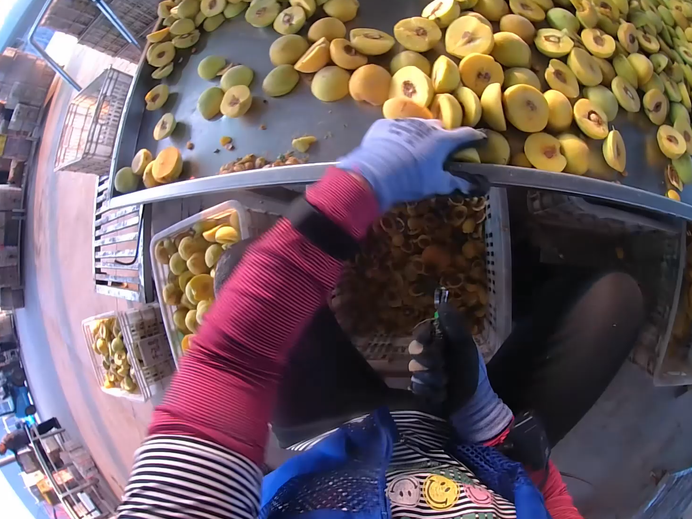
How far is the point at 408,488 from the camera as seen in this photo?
0.19 meters

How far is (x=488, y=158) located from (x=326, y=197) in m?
0.20

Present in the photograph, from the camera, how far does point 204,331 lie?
8.53 inches

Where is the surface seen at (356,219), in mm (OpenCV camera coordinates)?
(8, -31, 226)

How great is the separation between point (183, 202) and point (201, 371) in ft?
3.23

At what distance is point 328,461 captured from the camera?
251 mm

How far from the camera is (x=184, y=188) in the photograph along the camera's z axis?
1.298ft

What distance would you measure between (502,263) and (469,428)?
0.936 ft

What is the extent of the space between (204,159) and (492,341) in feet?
2.11

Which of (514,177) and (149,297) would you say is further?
(149,297)

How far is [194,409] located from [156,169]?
1.443 ft

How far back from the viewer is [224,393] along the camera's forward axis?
18.8 centimetres

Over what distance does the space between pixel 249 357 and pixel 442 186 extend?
0.754 ft

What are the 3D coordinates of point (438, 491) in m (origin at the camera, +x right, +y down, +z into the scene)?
(0.083, 0.208, 0.188)

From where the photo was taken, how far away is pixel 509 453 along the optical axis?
0.22 metres

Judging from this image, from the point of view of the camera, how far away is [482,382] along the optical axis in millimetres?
269

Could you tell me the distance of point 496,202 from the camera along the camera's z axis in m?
0.44

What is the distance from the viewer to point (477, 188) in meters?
0.26

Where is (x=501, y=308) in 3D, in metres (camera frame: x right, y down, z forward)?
(0.272, 0.085, 0.449)
